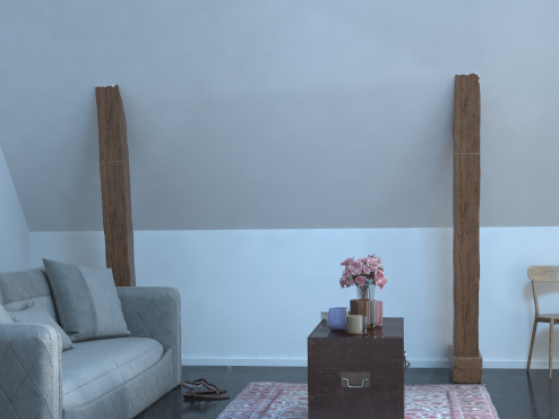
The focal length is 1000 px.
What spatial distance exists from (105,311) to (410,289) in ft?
7.18

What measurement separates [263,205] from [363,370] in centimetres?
255

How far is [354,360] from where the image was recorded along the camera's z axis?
4.45 metres

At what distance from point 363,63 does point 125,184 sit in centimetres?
169

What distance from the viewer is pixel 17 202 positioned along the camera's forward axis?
6.97 m

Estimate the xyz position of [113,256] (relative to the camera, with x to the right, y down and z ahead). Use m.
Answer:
(-1.07, 0.30, 6.46)

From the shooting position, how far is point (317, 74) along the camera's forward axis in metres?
6.11

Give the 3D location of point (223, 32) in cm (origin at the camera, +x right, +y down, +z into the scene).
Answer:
(-33, -105, 598)

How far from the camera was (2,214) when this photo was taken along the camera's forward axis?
6708 millimetres

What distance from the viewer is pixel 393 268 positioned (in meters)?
6.85

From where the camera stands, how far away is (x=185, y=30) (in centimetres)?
600

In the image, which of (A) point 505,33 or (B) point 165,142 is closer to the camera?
(A) point 505,33

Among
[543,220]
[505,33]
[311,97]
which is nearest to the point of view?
[505,33]

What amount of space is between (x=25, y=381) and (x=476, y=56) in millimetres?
3378

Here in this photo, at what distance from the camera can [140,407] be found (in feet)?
17.2

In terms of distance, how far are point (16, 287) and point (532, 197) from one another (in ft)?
11.0

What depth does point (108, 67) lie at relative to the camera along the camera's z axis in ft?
20.4

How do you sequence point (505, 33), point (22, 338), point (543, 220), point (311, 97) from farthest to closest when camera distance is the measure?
point (543, 220) → point (311, 97) → point (505, 33) → point (22, 338)

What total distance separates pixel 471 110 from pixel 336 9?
3.34 ft

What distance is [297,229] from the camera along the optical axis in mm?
6939

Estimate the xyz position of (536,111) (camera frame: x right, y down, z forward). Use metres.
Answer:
(1.56, -0.59, 6.15)

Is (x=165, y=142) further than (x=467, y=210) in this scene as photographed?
Yes

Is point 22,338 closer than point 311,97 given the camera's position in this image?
Yes
